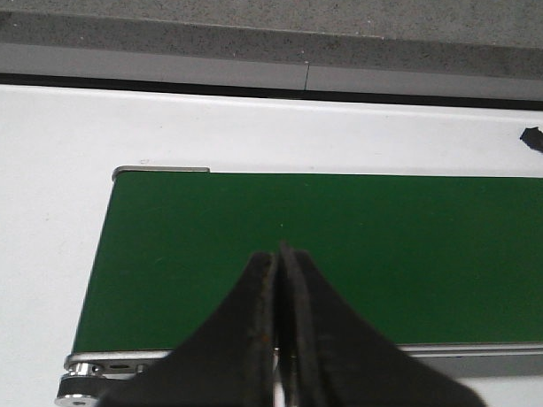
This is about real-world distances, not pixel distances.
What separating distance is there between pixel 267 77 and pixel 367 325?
0.484 m

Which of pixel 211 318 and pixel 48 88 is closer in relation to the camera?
pixel 211 318

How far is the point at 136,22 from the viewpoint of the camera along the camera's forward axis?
457 millimetres

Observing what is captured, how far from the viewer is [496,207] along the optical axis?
37.2 centimetres

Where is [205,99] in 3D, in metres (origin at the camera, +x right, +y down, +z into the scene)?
(-0.081, -0.129, 0.534)

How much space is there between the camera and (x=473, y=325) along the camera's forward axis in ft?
0.997

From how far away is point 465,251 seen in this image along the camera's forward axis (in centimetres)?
34.1

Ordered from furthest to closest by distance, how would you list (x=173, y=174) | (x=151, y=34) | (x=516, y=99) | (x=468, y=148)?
(x=516, y=99) > (x=468, y=148) > (x=151, y=34) > (x=173, y=174)

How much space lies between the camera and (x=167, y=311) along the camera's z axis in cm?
29.5

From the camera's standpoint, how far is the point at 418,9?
1.702 ft

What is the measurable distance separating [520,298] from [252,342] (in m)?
0.312

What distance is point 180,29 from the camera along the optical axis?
1.523 ft

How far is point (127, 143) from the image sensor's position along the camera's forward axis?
0.478 m

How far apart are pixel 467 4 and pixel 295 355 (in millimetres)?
583

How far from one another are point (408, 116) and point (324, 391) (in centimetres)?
52.7

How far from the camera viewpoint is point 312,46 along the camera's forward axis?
0.483 metres

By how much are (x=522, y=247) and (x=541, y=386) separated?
110 millimetres

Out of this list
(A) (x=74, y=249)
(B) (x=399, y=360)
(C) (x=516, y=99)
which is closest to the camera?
(B) (x=399, y=360)

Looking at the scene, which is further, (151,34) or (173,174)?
(151,34)

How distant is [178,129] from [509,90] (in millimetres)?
420

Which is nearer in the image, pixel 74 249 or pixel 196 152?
pixel 74 249

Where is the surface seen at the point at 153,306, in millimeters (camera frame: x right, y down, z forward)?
(-79, 69, 297)

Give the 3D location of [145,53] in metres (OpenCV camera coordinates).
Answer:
(-0.144, -0.173, 0.495)
